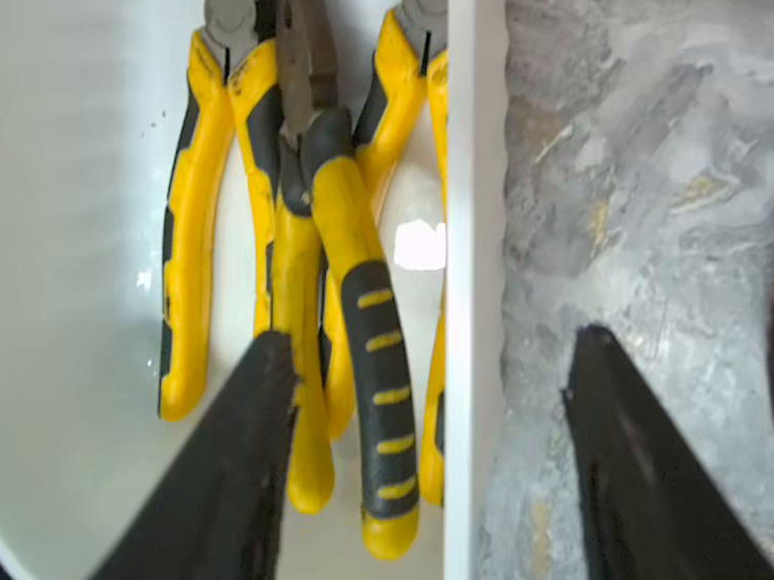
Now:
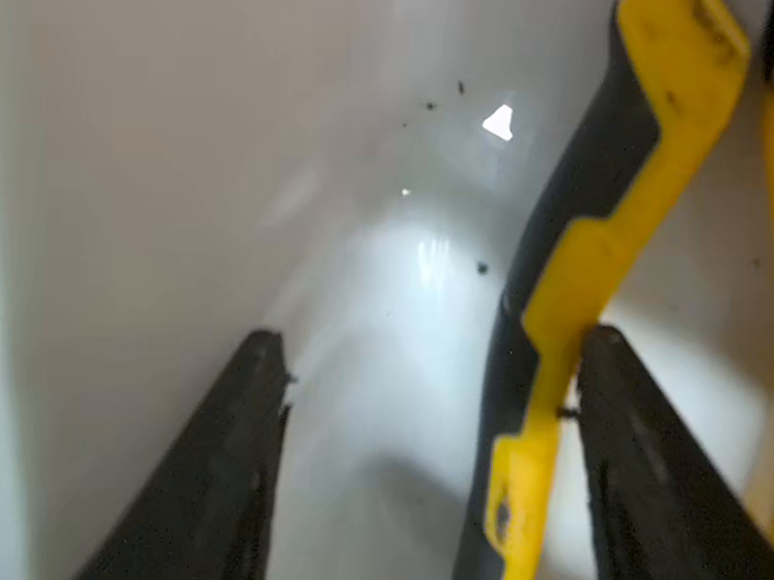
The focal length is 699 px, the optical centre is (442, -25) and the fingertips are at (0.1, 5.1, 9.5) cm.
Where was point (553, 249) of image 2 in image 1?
[176, 167]
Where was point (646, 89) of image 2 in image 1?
[201, 101]
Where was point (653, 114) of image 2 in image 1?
[202, 111]
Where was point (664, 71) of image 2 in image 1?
[205, 94]
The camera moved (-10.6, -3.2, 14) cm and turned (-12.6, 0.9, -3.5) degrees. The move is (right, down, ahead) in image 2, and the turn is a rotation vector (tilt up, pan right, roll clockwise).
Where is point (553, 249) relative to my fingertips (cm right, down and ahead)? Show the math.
Same point in image 1: (176, 167)
Lens distortion: small
Without the rotation = (176, 167) rotated by (12.6, -0.9, 3.5) degrees = (166, -7)
Disparity in x = 166 - 553 = -387 px
Pixels from centre = 166 - 442 = -276 px
Depth = (focal length * move right - pixels from centre * move ahead) / disparity = (699 * (-10.6) - (-276) * 14) / (-387) = (-7409.4 - (-3864)) / (-387) = -3545.4 / (-387) = 9.2 cm
Right of the camera: about 1.5 cm
Down from the camera: about 3.4 cm
From the fingertips = (right, down, depth) - fingertips = (1.5, 3.4, 9.2) - (0.1, 5.1, 9.5) = (1.4, -1.7, -0.3) cm
Is that point where the fingertips would close? maybe
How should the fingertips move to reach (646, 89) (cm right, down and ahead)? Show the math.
Same point in image 1: (201, 101)
Lens distortion: small
Without the rotation = (201, 101) rotated by (12.6, -0.9, 3.5) degrees = (189, -69)
Disparity in x = 189 - 646 = -457 px
Pixels from centre = 189 - 442 = -253 px
Depth = (focal length * move right - pixels from centre * move ahead) / disparity = (699 * (-10.6) - (-253) * 14) / (-457) = (-7409.4 - (-3542)) / (-457) = -3867.4 / (-457) = 8.5 cm
Right of the camera = (x - centre x) * depth / focal length = (646 - 442) * 8.5 / 699 = 2.5 cm
Down from the camera = (y - centre y) * depth / focal length = (89 - (-25)) * 8.5 / 699 = 1.4 cm
From the fingertips = (right, down, depth) - fingertips = (2.5, 1.4, 8.5) - (0.1, 5.1, 9.5) = (2.4, -3.7, -1.0) cm
Is that point where the fingertips would close? no
